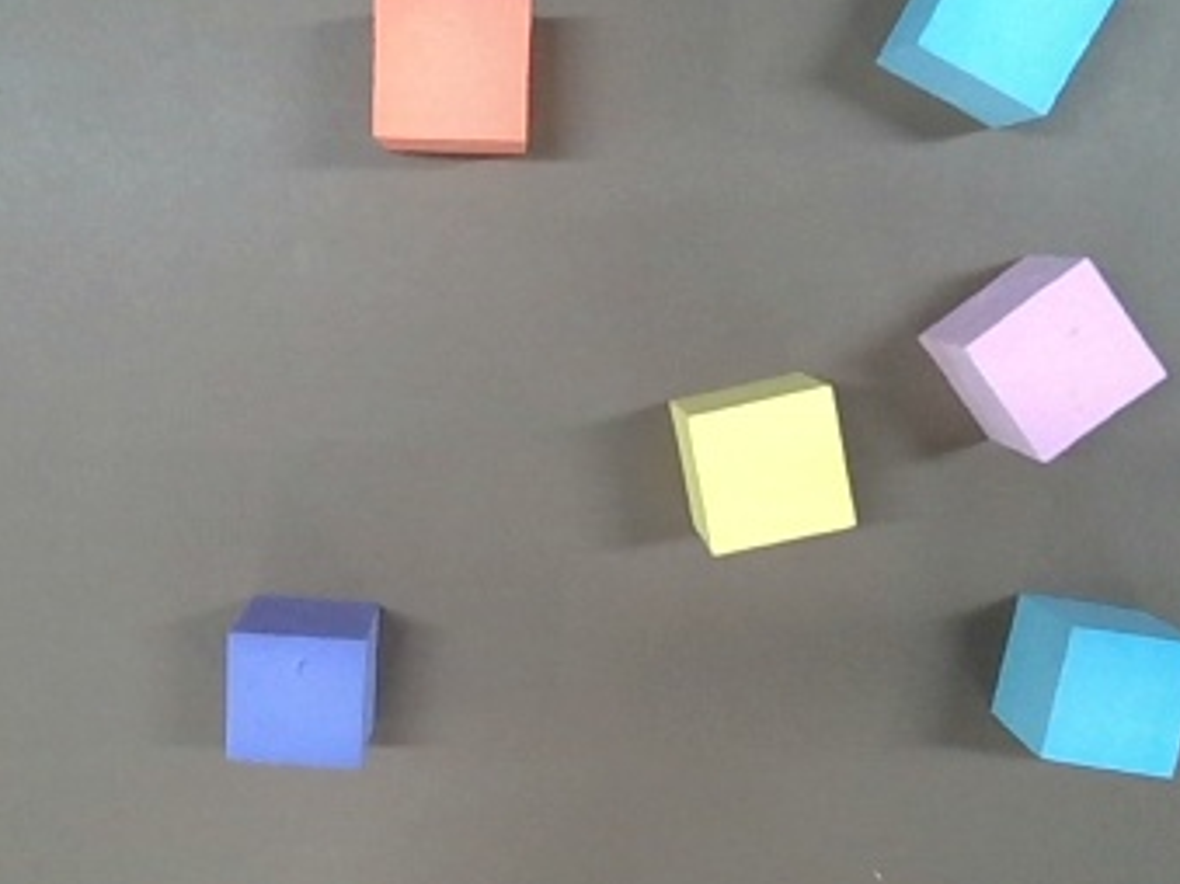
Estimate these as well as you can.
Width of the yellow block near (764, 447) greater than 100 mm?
Nope
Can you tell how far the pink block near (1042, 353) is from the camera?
Roughly 547 mm
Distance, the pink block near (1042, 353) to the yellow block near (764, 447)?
Roughly 118 mm
